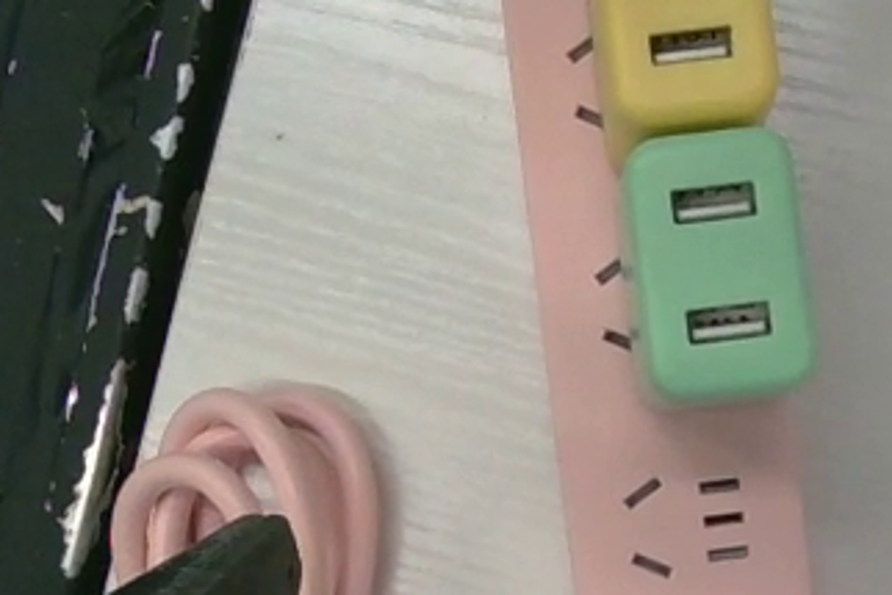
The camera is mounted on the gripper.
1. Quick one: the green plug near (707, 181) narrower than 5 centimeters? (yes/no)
Yes.
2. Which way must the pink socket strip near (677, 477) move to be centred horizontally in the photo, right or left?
Left.
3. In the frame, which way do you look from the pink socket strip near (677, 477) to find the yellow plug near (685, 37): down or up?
Up.
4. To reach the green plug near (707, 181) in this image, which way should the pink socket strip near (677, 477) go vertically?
Up.
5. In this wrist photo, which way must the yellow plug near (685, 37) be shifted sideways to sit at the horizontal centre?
Left.
